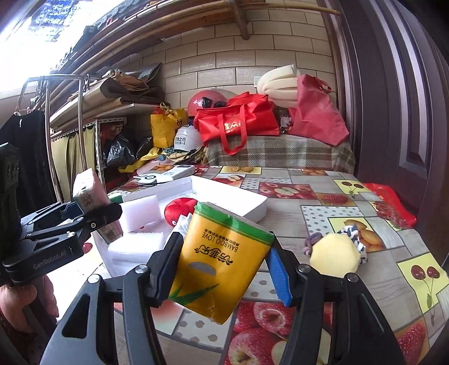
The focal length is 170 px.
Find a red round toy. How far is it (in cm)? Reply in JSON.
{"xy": [180, 210], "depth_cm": 28.6}
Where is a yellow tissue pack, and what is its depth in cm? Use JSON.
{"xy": [222, 258], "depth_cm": 9.4}
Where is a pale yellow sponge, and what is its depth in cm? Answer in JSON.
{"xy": [335, 258], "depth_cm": 15.5}
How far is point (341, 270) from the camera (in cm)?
14.4
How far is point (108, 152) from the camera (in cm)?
97.0
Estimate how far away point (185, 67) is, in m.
1.017
